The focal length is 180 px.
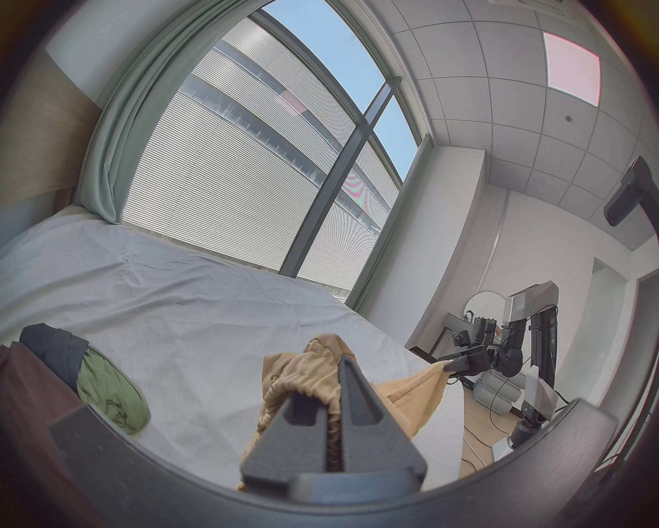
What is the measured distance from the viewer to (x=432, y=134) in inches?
79.73

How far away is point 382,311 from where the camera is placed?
6.802 ft

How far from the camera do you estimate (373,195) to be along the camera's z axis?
6.330ft

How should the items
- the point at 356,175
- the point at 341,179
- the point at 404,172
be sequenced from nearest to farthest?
the point at 341,179 < the point at 356,175 < the point at 404,172

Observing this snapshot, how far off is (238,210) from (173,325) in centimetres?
97.1

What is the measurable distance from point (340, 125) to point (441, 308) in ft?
8.463

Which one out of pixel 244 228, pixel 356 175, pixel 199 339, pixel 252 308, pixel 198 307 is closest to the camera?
pixel 199 339

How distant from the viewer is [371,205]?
1.964 metres

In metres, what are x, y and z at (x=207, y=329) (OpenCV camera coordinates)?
(-0.341, 0.182, 0.420)

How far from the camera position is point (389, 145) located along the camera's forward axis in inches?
73.23

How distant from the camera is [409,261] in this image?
2038mm

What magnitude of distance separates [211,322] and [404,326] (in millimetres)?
1946

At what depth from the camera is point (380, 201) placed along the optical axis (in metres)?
2.061

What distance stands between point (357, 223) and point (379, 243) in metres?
0.421

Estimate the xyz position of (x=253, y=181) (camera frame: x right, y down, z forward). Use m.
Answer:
(-0.530, -0.574, 1.112)

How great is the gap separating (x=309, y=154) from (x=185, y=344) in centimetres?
149.3

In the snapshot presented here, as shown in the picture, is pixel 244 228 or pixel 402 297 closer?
pixel 244 228

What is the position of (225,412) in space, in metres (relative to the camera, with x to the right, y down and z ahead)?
(-0.192, 0.273, 0.237)

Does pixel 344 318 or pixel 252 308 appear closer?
pixel 252 308

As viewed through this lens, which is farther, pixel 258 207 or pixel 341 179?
pixel 341 179

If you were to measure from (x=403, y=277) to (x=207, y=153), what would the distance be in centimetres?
217.7

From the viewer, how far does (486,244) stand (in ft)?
6.713

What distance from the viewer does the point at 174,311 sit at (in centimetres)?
39.2
